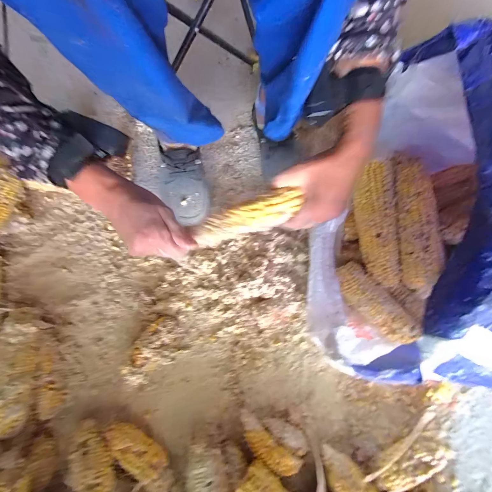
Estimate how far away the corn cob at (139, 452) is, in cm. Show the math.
Edges: (106, 427), (161, 473)
Physical size ≈ 10.6 cm
Size in the image = √((161 − 106)² + (473 − 427)²) = 72 px
Focal length ≈ 250 px
Distance from the camera = focal length × physical size ÷ size in the image = 250 × 10.6 ÷ 72 = 36.8 cm
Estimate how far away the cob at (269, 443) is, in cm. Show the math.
Edges: (240, 415), (299, 470)
Physical size ≈ 12.1 cm
Size in the image = √((299 − 240)² + (470 − 415)²) = 81 px
Distance from the camera = focal length × physical size ÷ size in the image = 250 × 12.1 ÷ 81 = 37.3 cm
